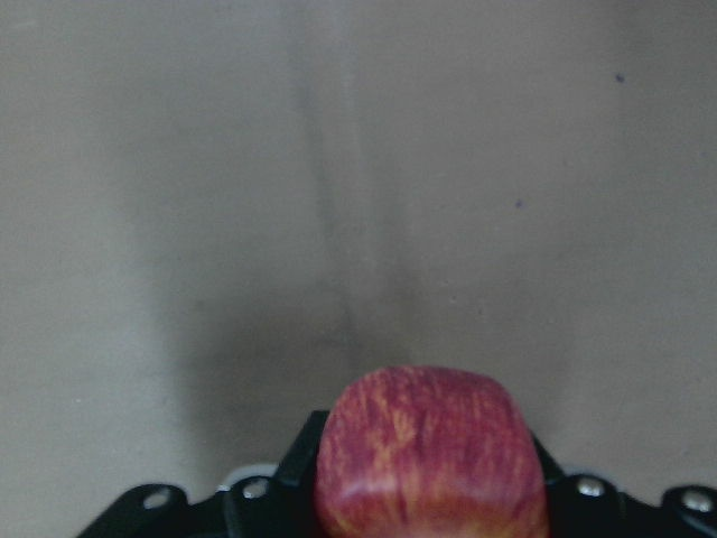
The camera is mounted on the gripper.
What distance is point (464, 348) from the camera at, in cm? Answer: 16.7 centimeters
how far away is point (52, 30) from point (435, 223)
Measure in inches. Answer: 5.1 inches
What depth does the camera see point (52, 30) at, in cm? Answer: 15.8 centimeters
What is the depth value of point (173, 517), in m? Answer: 0.100 meters
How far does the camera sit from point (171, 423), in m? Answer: 0.181 meters
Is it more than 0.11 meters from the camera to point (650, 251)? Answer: yes
